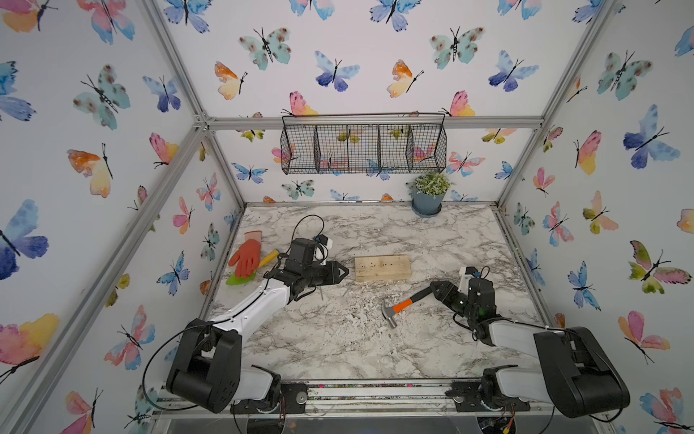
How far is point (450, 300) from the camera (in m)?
0.822
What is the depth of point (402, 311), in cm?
91.6
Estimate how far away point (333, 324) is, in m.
0.891
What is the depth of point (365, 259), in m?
1.000
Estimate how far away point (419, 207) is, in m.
1.175
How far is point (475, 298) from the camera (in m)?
0.726
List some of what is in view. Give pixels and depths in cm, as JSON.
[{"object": "potted green plant", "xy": [430, 189], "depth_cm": 109.1}]
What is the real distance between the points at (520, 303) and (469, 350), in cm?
26.2
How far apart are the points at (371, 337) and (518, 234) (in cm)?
76.7
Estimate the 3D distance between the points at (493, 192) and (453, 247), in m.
0.355
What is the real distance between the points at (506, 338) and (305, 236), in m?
0.783
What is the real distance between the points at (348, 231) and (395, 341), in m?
0.475
